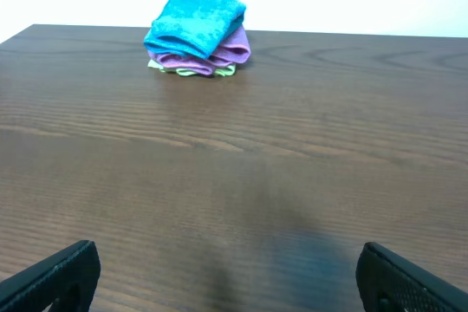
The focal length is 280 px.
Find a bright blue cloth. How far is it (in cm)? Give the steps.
Pixel: (195, 22)
Edge pixels: (150, 29), (235, 29)
Apparent size = 235 − 150 = 85 px
Real size ≈ 12.3 cm
Distance from the camera = focal length × real size ÷ apparent size = 280 × 12.3 ÷ 85 = 40.5 cm
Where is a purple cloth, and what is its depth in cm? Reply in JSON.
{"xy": [232, 52], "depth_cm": 42.6}
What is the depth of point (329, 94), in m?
0.396
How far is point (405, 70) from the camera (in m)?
0.437
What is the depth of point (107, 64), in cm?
48.0
